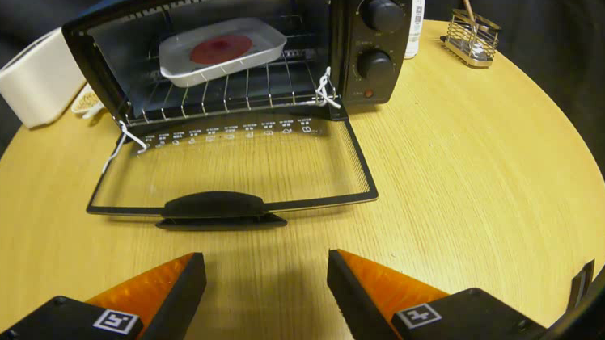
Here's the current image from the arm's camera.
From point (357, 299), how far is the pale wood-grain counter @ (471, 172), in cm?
24.3 centimeters
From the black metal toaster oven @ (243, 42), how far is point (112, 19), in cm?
16.9 centimeters
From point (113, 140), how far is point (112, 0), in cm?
22.7 centimeters
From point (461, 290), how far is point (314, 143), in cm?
23.9 centimeters
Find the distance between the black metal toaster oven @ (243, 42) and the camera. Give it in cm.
28.7 centimeters
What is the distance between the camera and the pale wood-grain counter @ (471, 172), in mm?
264 millimeters
